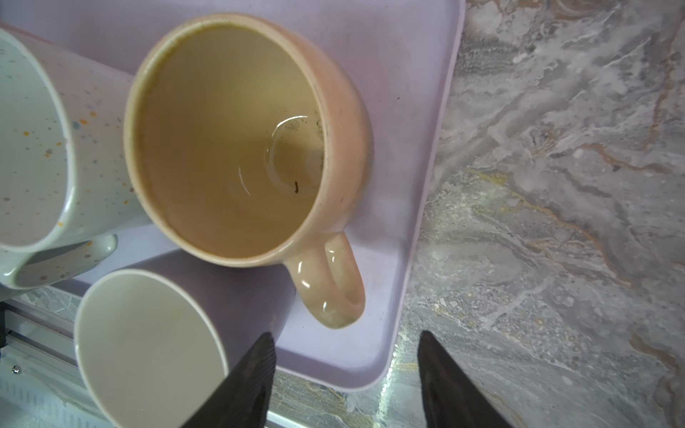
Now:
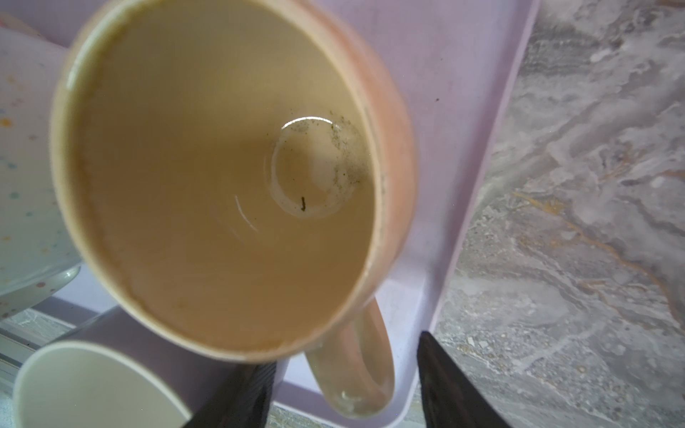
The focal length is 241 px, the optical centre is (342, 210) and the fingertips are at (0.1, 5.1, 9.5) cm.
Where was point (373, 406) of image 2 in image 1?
[346, 317]
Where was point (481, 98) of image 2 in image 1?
[431, 95]
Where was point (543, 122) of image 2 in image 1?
[483, 111]
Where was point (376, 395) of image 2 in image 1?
[349, 310]
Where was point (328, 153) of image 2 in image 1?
[315, 144]
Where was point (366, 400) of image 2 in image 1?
[340, 312]
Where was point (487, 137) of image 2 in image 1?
[435, 123]
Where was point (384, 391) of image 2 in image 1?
[356, 309]
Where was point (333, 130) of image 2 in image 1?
[318, 125]
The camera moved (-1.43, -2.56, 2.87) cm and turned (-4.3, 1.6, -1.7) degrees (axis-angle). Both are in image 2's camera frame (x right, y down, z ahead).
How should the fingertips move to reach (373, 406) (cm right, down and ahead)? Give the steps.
In image 1: (346, 317)
Lens distortion: small
With the camera's turn undone = (346, 317) rotated by (4.3, -1.6, 1.7) degrees = (336, 296)
Shift in y = 296 - 406 = -110 px
Pixels from centre = 296 - 210 = 86 px
Depth = (focal length * move down - pixels from centre * move ahead) / shift = (241 * (-2.56) - 86 * 2.87) / (-110) = (-616.96 - 246.82) / (-110) = -863.78 / (-110) = 7.9 cm
Right of the camera: about 1.0 cm
Down from the camera: about 6.0 cm
Offset = (right, down, depth) - fingertips = (1.0, 6.0, 7.9) - (0.1, 5.1, 9.5) = (0.9, 0.9, -1.6) cm
Would closing now pinch that exact spot? yes
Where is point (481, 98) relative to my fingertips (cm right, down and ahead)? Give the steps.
In image 1: (431, 95)
Lens distortion: small
With the camera's turn undone = (431, 95) rotated by (4.3, -1.6, 1.7) degrees = (430, 76)
Shift in x = 430 - 481 = -51 px
Pixels from centre = 430 - 342 = 88 px
Depth = (focal length * move right - pixels from centre * move ahead) / shift = (241 * (-1.43) - 88 * 2.87) / (-51) = (-344.63 - 252.56) / (-51) = -597.19 / (-51) = 11.7 cm
Right of the camera: about 6.7 cm
Down from the camera: about -5.0 cm
Offset = (right, down, depth) - fingertips = (6.7, -5.0, 11.7) - (0.1, 5.1, 9.5) = (6.6, -10.1, 2.2) cm
Would closing now pinch that exact spot? no
